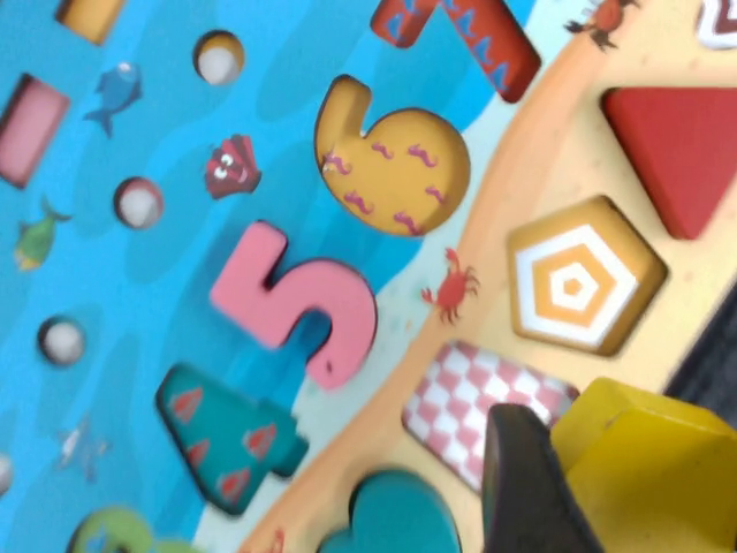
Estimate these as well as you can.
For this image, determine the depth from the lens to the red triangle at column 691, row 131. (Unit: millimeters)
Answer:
151 mm
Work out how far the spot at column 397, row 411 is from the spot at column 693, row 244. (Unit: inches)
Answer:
3 in
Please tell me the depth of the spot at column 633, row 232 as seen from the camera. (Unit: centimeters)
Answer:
16 cm
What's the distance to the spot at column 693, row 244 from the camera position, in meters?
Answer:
0.16 m
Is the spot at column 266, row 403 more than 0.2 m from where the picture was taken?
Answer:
No
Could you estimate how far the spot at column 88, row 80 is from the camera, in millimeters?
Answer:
167 mm
